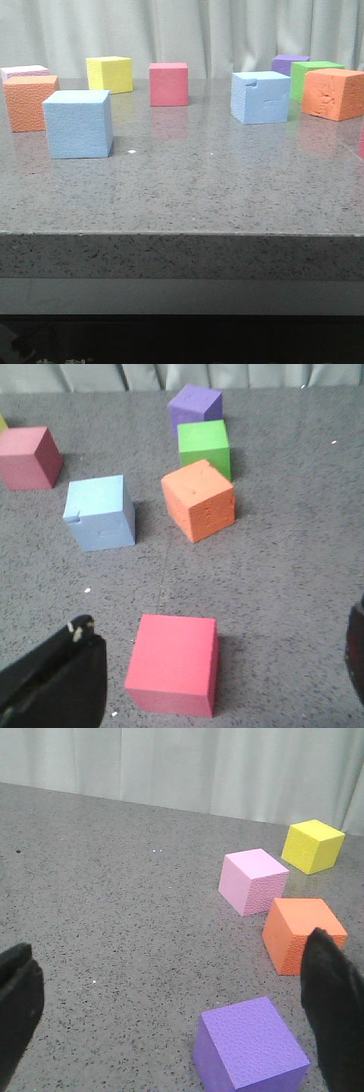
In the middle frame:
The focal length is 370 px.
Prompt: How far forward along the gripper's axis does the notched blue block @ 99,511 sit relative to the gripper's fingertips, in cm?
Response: About 28.6 centimeters.

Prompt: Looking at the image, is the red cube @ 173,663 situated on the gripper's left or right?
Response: Left.

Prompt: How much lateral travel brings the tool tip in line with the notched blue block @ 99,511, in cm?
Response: Roughly 13.0 centimeters to the left.

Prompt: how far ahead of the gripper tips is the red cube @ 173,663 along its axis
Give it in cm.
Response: 13.6 centimeters from the fingertips.

